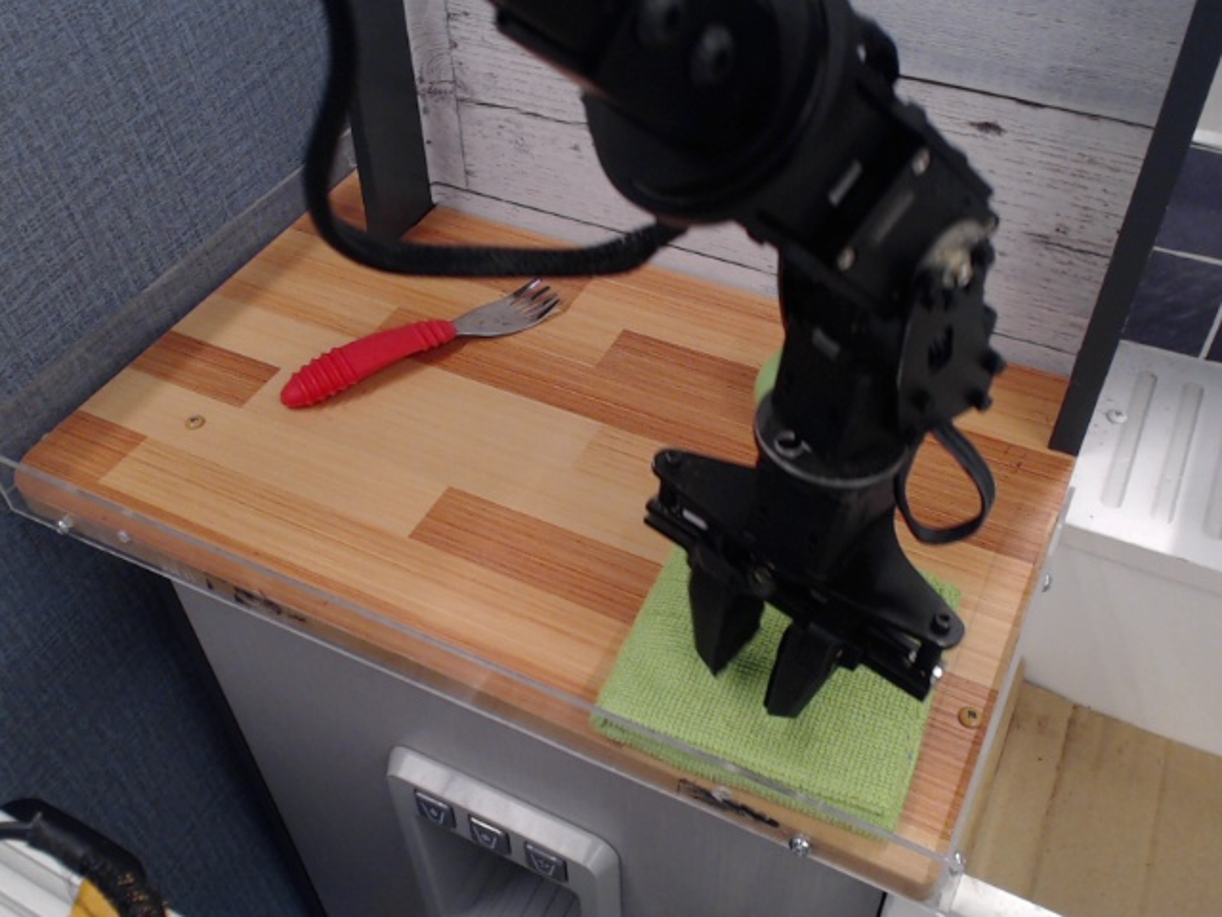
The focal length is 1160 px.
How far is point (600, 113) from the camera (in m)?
0.199
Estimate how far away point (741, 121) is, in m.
0.182
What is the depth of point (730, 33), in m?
0.176
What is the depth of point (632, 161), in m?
0.194
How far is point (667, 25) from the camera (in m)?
0.167
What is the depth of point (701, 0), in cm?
16.9
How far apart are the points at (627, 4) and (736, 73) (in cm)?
2.8
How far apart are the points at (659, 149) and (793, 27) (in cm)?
2.8
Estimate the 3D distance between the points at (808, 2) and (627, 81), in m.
0.037
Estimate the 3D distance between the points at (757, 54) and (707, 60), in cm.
1.1
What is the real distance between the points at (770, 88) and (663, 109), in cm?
1.8
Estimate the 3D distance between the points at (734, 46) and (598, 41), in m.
0.027
